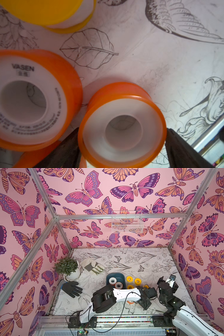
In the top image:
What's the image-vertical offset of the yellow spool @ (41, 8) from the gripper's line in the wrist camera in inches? 3.8 inches up
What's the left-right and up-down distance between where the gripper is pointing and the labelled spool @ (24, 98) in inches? 3.5 inches left, 1.3 inches up
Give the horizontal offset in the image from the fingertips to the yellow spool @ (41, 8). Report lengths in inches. 2.0 inches left
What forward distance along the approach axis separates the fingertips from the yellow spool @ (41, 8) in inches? 0.3 inches
